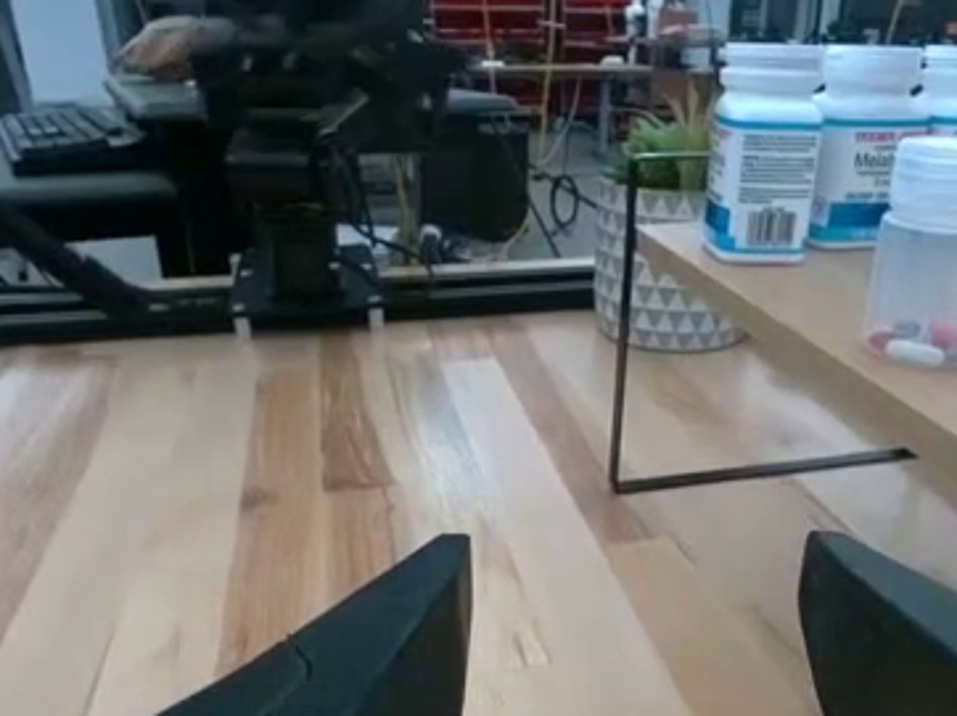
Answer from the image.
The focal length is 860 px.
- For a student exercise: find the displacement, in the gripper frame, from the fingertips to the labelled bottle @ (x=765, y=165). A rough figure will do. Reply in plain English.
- 3 in right, 1 in up and 10 in forward to reach the labelled bottle @ (x=765, y=165).
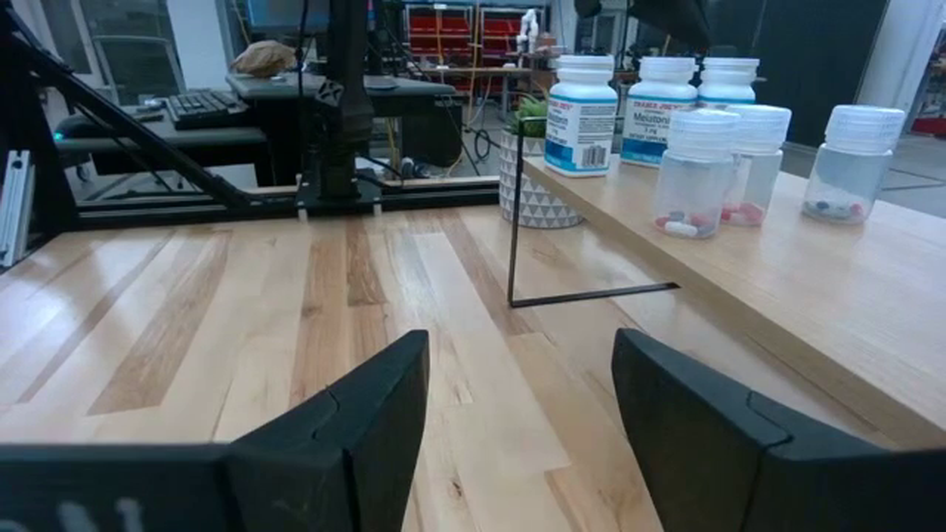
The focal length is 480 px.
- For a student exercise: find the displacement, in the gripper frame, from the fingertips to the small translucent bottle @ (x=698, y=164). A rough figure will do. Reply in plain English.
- 4 in right, 1 in up and 6 in forward to reach the small translucent bottle @ (x=698, y=164).
